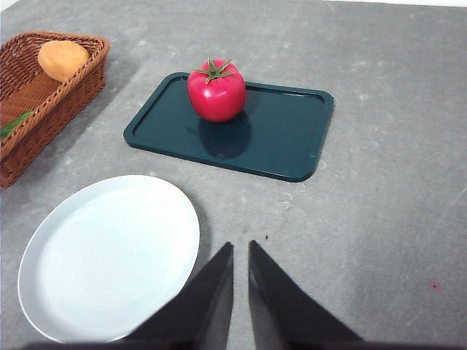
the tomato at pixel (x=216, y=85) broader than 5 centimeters Yes
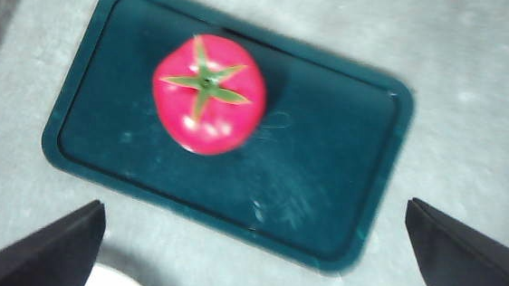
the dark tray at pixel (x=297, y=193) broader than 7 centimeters Yes
